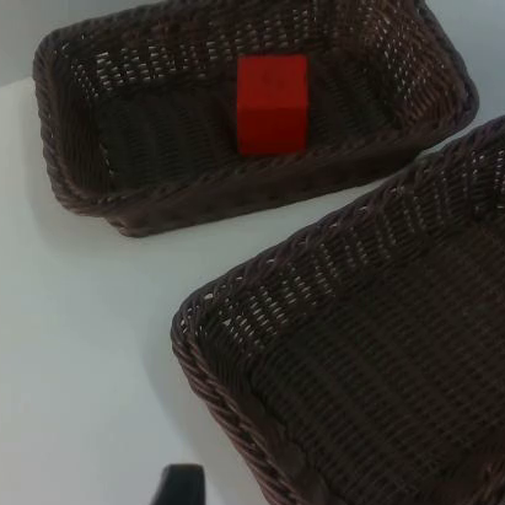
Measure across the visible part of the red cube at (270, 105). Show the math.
Actual size ~ 4.9 cm
Endpoints: (237, 105), (309, 105)
Size in the image = 309 - 237 = 72 px
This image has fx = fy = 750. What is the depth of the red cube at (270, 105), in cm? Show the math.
Depth = focal length * actual size / size in the image = 750 * 4.9 / 72 = 51.0 cm
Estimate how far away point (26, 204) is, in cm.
59.2
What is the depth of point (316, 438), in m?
0.451
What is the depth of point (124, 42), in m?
0.594
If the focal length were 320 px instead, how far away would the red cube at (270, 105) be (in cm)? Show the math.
Depth = focal length * actual size / size in the image = 320 * 4.9 / 72 = 21.8 cm
